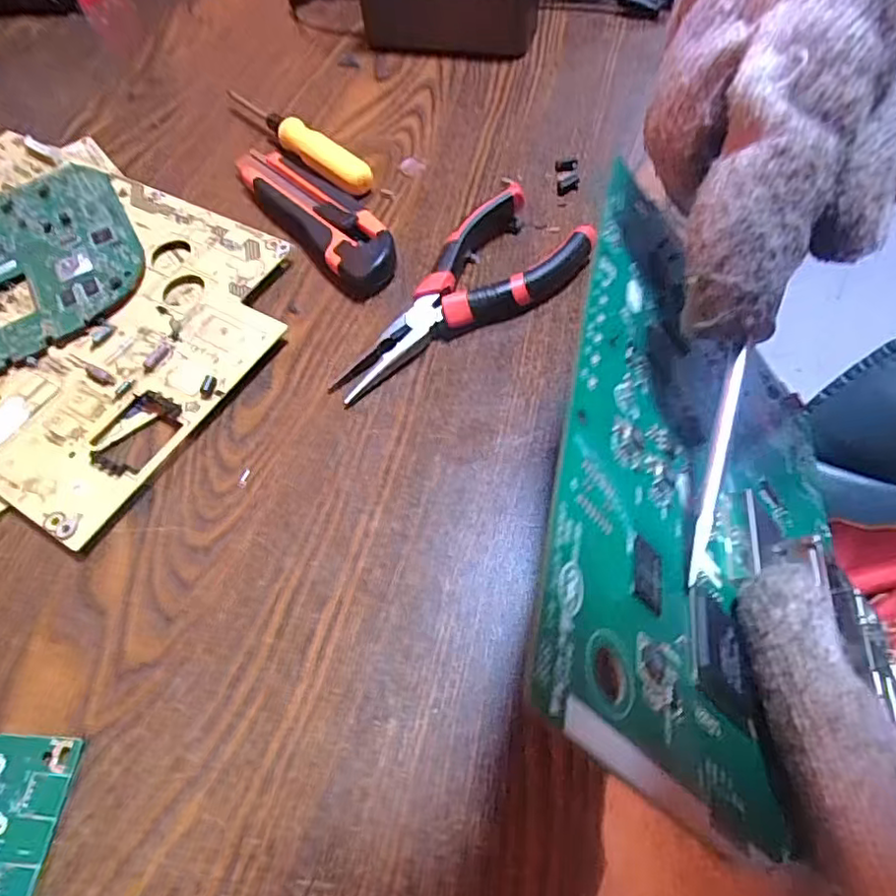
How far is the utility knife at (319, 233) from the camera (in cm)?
37.8
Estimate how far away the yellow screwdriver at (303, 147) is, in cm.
41.7
